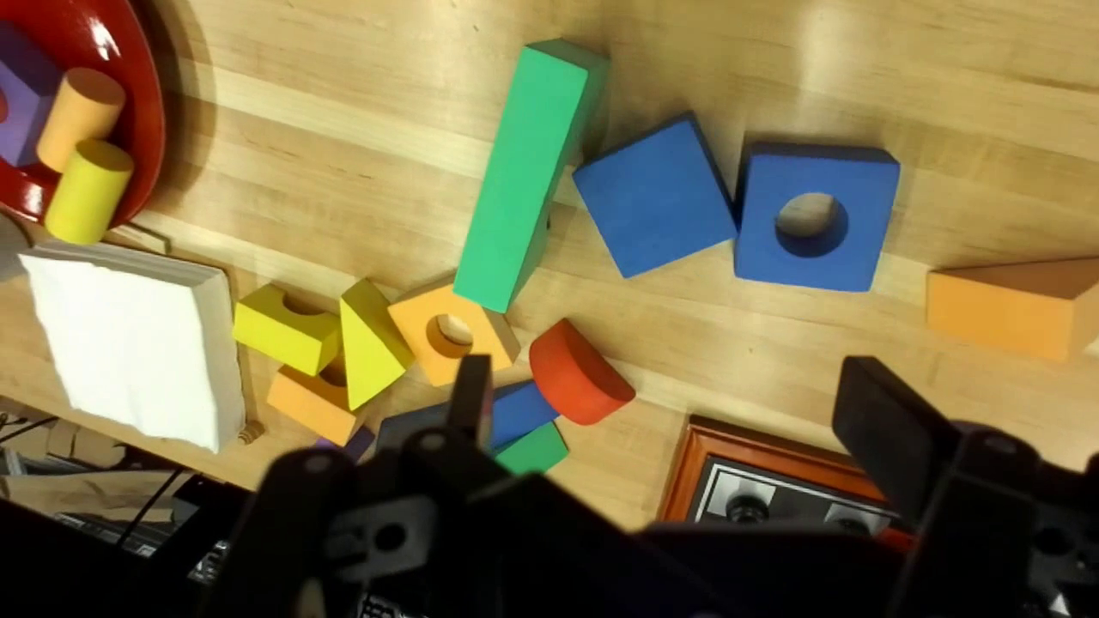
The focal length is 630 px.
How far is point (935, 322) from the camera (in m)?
0.39
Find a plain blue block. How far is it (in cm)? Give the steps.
Pixel: (654, 194)
Endpoints: (597, 225), (717, 171)
Size in the image = √((717 − 597)² + (225 − 171)²) = 132 px
Physical size ≈ 7.7 cm
Distance from the camera = focal length × physical size ÷ size in the image = 630 × 7.7 ÷ 132 = 36.8 cm
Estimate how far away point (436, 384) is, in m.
0.49
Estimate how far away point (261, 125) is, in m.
0.45
